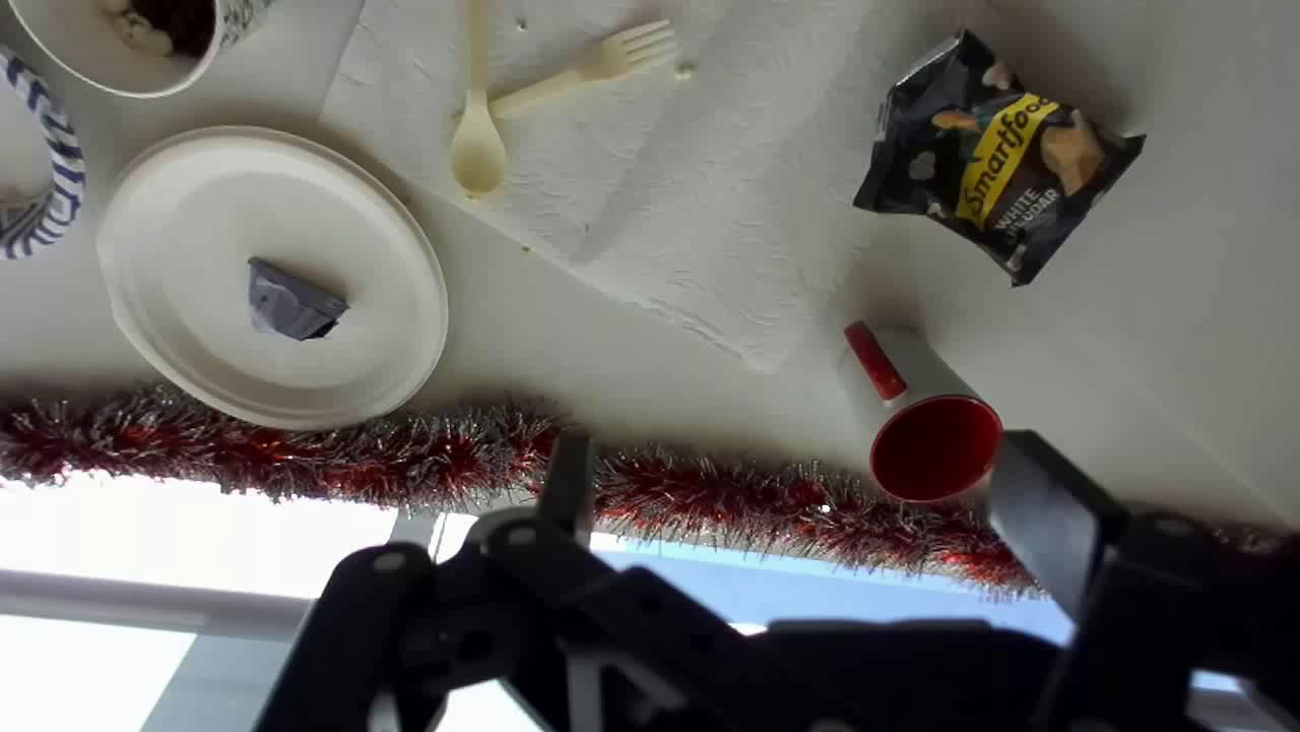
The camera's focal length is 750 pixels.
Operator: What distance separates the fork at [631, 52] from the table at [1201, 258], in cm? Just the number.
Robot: 44.3
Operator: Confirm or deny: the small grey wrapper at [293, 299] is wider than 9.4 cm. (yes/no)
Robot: No
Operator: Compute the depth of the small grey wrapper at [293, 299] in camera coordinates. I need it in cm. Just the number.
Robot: 51.4
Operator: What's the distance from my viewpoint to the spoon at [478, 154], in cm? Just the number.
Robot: 48.3
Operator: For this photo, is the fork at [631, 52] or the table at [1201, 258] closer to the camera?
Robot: fork
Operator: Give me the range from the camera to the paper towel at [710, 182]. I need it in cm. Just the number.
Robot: 50.0
